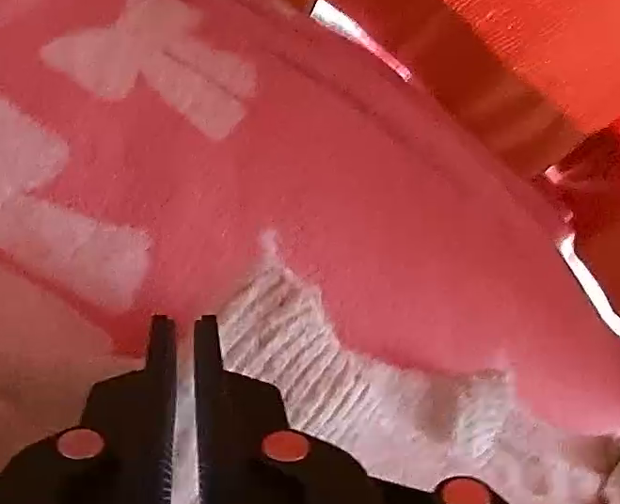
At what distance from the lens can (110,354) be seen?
0.515 feet

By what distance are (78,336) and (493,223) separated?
11.46 inches

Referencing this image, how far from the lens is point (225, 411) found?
95 mm

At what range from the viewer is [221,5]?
307 mm

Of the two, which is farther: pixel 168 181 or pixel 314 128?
pixel 314 128

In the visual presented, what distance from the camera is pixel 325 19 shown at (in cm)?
35.5

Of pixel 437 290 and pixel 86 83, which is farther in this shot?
pixel 437 290

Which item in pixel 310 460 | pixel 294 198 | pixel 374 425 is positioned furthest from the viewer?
pixel 294 198

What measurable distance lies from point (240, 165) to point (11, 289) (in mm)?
119

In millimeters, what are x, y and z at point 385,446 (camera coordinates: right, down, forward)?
(29, 70, 200)

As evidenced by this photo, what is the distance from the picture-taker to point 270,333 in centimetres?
18.6

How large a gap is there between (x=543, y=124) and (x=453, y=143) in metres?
0.072

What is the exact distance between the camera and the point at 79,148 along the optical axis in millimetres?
190

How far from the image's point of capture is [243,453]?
0.086 metres

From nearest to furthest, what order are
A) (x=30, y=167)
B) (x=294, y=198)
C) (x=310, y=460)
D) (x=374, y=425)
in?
1. (x=310, y=460)
2. (x=30, y=167)
3. (x=374, y=425)
4. (x=294, y=198)

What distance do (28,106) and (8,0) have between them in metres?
0.065

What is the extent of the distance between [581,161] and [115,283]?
1.409 ft

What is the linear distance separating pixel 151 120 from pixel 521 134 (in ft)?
0.938

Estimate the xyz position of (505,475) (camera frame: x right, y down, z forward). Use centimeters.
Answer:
(9.2, 10.1, 23.8)

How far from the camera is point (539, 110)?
1.238 ft

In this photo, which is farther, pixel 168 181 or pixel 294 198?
pixel 294 198

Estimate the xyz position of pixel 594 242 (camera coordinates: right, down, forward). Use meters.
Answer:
(0.236, -0.002, 0.436)

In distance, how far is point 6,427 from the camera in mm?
125
